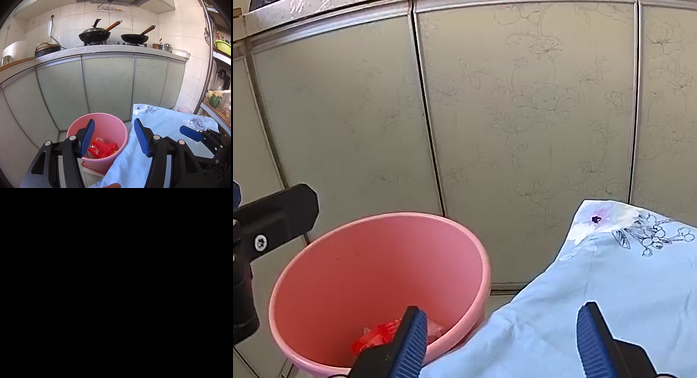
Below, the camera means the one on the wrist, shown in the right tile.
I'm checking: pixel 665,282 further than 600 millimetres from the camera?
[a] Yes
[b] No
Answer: b
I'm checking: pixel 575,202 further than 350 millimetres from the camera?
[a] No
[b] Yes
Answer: b
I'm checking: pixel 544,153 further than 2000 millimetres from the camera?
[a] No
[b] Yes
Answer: a
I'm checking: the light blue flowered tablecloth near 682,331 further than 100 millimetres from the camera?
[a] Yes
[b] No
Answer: a
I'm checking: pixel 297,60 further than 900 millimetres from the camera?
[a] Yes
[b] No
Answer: b
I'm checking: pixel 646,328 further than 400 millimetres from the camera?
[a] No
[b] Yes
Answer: a
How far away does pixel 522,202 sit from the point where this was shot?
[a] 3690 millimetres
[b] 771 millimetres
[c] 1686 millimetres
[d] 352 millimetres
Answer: b
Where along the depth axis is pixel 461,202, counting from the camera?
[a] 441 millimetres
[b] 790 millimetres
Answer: b
